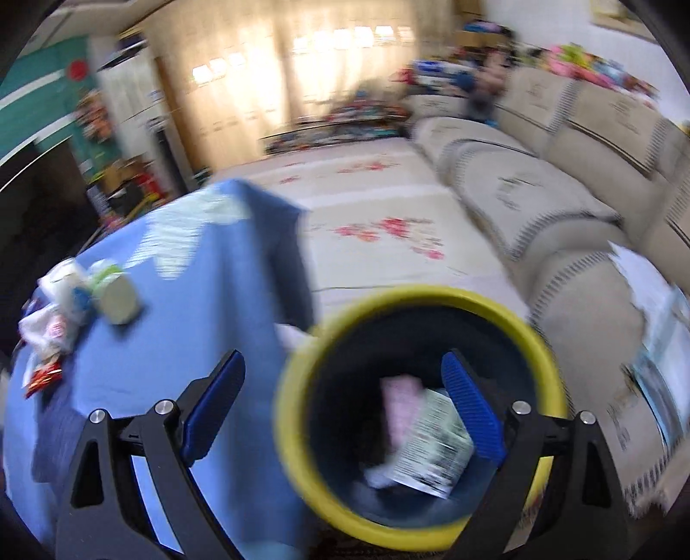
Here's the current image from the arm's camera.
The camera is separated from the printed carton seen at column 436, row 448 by 9.6 inches.
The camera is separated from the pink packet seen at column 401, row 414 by 11.5 inches.
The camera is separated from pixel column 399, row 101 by 82.7 inches.
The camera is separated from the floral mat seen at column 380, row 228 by 44.6 inches.
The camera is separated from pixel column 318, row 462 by 7.2 inches.
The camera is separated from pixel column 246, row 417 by 7.1 inches.
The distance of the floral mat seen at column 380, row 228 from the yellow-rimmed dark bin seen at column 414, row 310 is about 36.0 inches.
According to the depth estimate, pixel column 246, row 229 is 12.8 inches from the camera.
